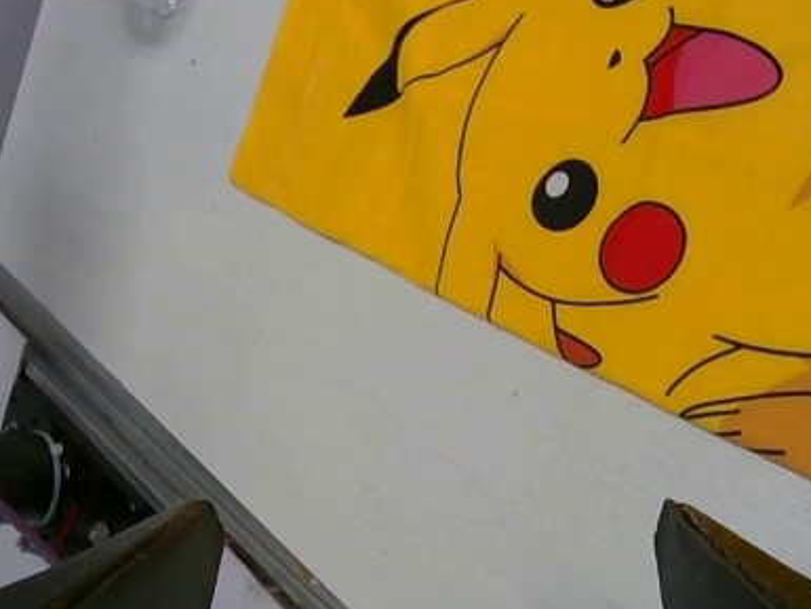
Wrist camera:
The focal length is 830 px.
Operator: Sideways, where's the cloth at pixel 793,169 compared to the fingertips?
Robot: 11.4 cm right, approximately.
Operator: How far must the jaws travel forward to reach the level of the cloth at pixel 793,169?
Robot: 16.3 cm.
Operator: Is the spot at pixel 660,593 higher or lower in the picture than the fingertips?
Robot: The spot at pixel 660,593 is lower in the picture.
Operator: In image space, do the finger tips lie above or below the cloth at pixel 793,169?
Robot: The finger tips appear below the cloth at pixel 793,169 in the image.
